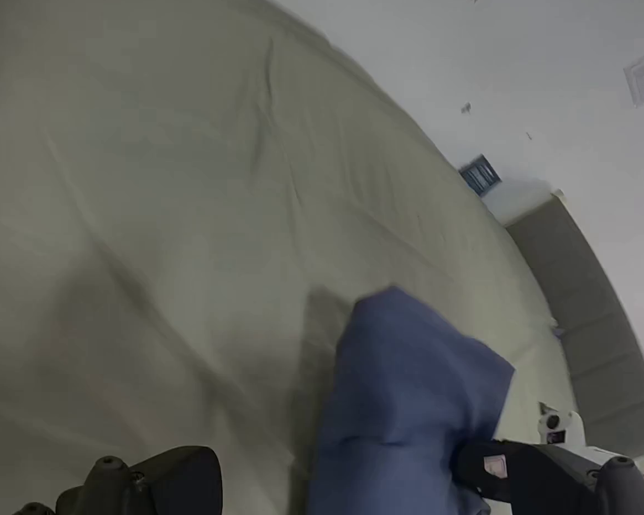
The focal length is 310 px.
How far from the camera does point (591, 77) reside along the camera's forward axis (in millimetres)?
801

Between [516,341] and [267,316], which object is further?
[516,341]

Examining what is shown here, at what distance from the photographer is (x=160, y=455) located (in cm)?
7.6

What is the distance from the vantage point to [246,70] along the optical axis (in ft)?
1.05

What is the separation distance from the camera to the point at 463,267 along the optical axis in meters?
0.48

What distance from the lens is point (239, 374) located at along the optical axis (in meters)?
0.14

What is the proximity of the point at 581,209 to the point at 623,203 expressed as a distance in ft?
0.99

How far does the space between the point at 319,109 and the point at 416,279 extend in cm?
25.7

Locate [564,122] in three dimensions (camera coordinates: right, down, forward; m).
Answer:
(0.962, -0.614, 0.974)

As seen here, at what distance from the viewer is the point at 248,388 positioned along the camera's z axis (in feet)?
0.46

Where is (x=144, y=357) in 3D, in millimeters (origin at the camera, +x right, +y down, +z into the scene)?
(-76, 39, 115)

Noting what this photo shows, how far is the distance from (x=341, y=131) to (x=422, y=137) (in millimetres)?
558

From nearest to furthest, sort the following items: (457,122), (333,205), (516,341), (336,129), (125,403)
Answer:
(125,403)
(333,205)
(336,129)
(516,341)
(457,122)

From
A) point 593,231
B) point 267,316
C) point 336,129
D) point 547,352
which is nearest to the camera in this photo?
point 267,316

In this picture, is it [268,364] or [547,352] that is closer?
[268,364]

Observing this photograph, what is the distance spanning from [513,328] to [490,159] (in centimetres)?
89.0

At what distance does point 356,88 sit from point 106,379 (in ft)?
2.24

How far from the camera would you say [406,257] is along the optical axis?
34.1cm

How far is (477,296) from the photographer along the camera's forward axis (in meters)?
0.47

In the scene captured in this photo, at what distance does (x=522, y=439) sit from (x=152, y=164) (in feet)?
1.84

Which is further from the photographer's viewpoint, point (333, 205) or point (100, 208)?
point (333, 205)

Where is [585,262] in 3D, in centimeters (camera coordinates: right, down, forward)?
(97.5, -1.8, 89.6)

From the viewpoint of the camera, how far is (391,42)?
2.918 ft
